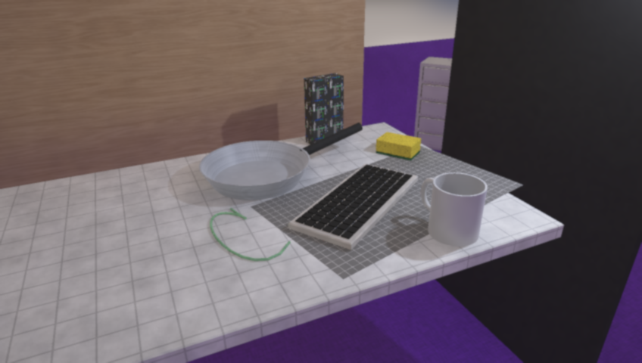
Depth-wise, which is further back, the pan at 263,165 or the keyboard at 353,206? the pan
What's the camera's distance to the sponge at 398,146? 1082 mm
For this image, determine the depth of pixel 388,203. 870 mm
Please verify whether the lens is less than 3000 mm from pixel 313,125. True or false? true
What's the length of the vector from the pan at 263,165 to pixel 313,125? 178 mm
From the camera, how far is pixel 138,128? 1197 mm
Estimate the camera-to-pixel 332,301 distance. 656 mm
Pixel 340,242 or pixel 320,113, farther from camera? pixel 320,113
